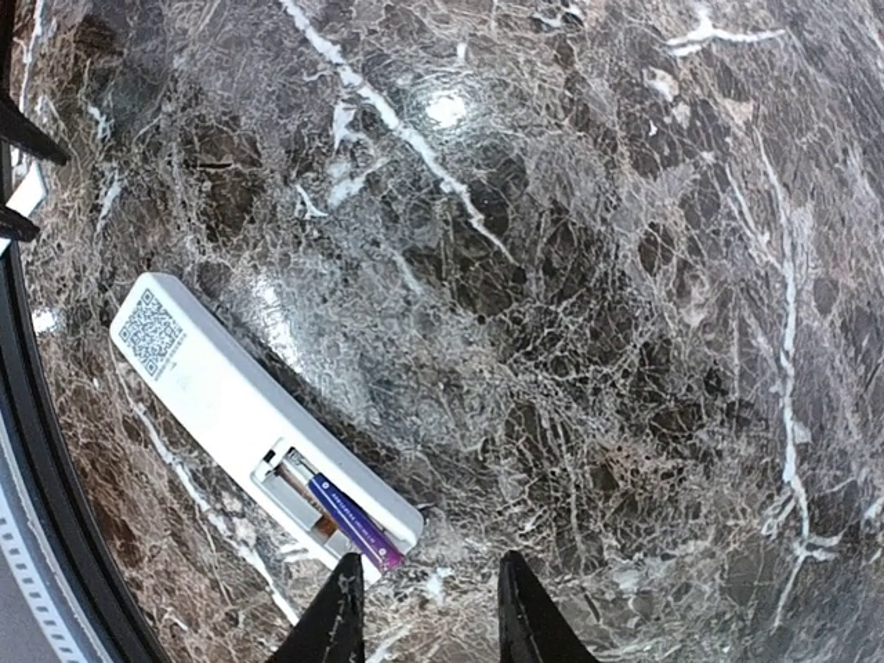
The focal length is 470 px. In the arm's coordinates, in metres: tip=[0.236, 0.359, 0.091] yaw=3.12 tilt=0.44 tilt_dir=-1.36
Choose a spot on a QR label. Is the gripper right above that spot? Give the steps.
QR label: at (152, 332)
Going straight down, the gripper lands at: (454, 467)
Error right in the image ≈ -0.115 m
Error up in the image ≈ 0.052 m
Image right, in the arm's axes = (cos(yaw), sin(yaw)) = (cos(3.12), sin(3.12)) = (-1.000, 0.022)
Image up, in the arm's axes = (-sin(yaw), cos(yaw)) = (-0.022, -1.000)
Move = error right × image right + error up × image up = -0.115 × (-1.000, 0.022) + 0.052 × (-0.022, -1.000) = (0.114, -0.055) m
Target = tip + move = (0.236, 0.359) + (0.114, -0.055) = (0.350, 0.304) m
Length of the move = √(0.114² + (-0.055)²) = 0.127 m
Lined up (within 0.02 m)? 0.127 ≥ 0.02, so no
